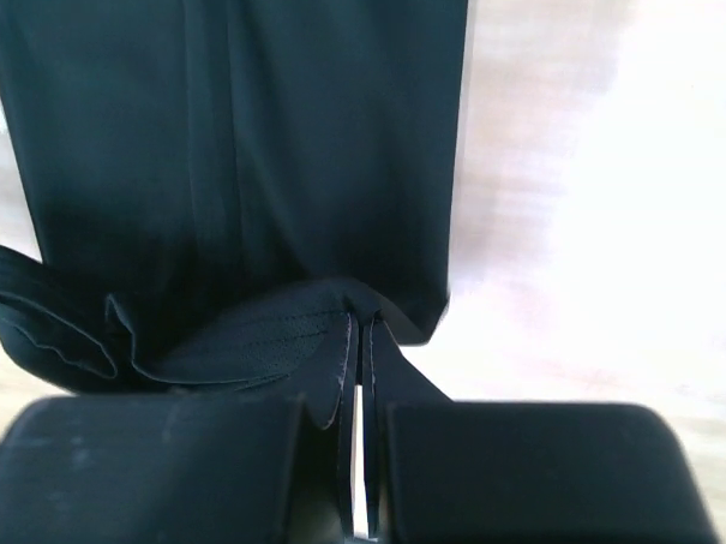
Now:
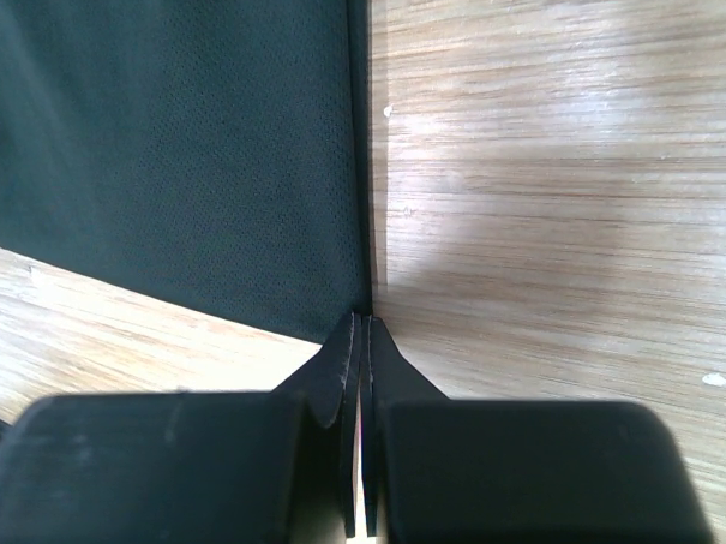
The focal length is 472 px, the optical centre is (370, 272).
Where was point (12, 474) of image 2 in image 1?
on the gripper
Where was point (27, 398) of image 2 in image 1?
[2, 400]
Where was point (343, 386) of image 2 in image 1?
on the gripper
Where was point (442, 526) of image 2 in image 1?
on the gripper
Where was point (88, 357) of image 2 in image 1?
hidden
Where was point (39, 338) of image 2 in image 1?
hidden
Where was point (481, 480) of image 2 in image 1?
on the gripper
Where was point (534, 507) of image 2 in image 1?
on the gripper
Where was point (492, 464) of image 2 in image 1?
on the gripper
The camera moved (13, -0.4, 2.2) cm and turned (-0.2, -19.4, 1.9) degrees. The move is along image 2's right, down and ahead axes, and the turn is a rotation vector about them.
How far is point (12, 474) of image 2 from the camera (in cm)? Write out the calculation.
In image 1: it moves with the camera, so can't triangulate
Estimated depth: about 3.1 cm
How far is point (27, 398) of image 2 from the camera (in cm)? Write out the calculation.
In image 1: (2, 400)
Lens distortion: small
Without the rotation = (2, 400) rotated by (0.2, 19.4, -1.9) degrees = (215, 385)
Shift in x = 215 - 27 = 188 px
Pixels from centre = 215 - 370 = -155 px
Depth = (focal length * move right - pixels from centre * move ahead) / shift = (472 * 13 - (-155) * 2.2) / 188 = (6136 - (-341)) / 188 = 6477 / 188 = 34.5 cm
